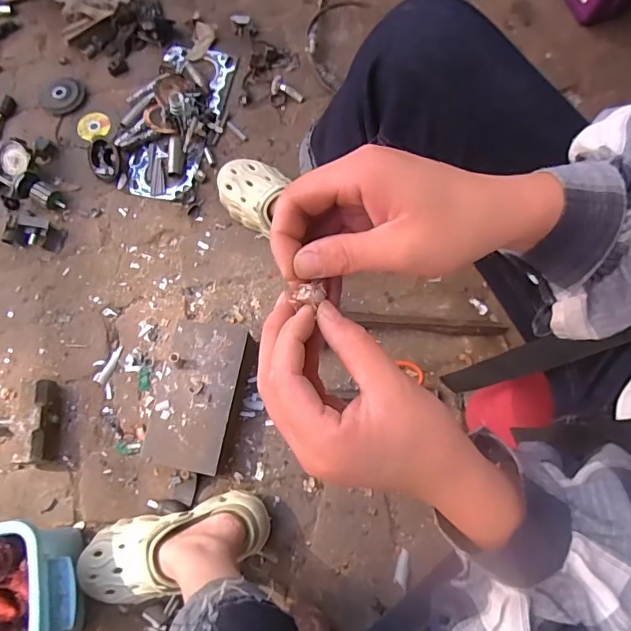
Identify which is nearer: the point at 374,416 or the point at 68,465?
the point at 374,416

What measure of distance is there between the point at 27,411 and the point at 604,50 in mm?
1193

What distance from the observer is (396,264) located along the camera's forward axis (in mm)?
242

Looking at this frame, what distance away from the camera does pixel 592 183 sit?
0.852 ft

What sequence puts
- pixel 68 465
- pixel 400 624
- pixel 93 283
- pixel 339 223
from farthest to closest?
1. pixel 93 283
2. pixel 68 465
3. pixel 400 624
4. pixel 339 223

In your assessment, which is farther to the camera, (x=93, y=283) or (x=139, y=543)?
(x=93, y=283)

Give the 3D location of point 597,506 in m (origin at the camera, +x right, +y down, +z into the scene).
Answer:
(0.162, 0.110, 0.275)

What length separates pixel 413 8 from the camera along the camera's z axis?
1.235ft

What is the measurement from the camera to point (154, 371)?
77.8 cm

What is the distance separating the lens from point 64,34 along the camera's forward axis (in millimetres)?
910

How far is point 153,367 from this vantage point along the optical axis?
781 millimetres

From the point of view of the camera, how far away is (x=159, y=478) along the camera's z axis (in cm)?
73.7

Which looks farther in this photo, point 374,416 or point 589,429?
point 589,429

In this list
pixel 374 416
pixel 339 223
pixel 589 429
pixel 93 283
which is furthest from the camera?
pixel 93 283

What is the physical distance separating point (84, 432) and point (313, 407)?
657mm

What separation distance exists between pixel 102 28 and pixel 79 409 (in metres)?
0.714

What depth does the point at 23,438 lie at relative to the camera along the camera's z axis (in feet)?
2.314

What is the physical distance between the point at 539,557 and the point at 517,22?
3.255 ft

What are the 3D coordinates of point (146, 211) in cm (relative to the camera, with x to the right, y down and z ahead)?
(-30.1, -18.5, 84.8)

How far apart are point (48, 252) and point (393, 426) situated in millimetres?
791

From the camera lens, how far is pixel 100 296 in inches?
31.97

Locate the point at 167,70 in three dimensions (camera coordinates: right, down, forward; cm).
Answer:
(-28.2, -46.7, 90.7)

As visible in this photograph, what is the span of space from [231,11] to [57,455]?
2.838 ft
